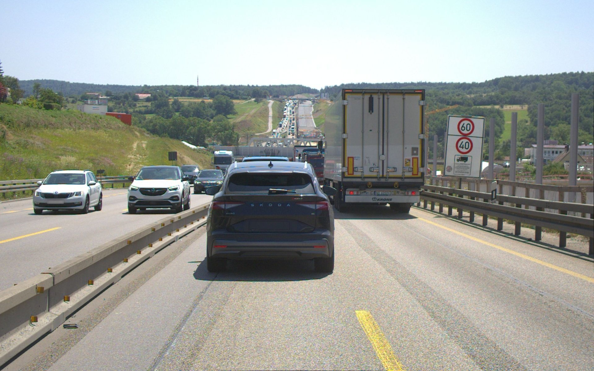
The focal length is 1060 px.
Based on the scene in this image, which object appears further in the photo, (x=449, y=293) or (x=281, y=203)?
(x=281, y=203)

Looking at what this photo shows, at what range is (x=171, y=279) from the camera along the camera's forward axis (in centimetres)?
1435

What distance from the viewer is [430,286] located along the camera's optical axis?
45.4ft

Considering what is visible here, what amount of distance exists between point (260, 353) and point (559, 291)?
5.80 meters

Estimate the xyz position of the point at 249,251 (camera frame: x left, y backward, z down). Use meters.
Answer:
(0.60, -13.98, 0.91)

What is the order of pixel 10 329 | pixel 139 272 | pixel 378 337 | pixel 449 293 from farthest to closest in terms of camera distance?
pixel 139 272 → pixel 449 293 → pixel 378 337 → pixel 10 329

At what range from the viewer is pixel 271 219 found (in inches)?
552

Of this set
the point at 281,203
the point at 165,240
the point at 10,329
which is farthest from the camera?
the point at 165,240

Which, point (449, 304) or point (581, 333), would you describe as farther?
point (449, 304)

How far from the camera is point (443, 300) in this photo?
40.4ft

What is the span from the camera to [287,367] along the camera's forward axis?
26.6 ft

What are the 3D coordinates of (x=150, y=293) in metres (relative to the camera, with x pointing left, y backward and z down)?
(1.73, -12.69, 1.33)

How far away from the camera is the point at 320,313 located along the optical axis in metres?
11.2

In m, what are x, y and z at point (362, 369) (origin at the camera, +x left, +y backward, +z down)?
(-0.52, -8.07, 1.42)

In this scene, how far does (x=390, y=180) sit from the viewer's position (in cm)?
3293

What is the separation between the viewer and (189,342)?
9.10m

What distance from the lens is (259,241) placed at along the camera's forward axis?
1396 cm

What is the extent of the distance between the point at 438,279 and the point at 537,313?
11.1 feet

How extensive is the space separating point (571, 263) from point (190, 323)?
8.76 m

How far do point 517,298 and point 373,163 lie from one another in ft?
67.0

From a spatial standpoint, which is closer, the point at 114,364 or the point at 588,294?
the point at 114,364

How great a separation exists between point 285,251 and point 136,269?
2321mm

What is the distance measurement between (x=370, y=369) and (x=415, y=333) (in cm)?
177
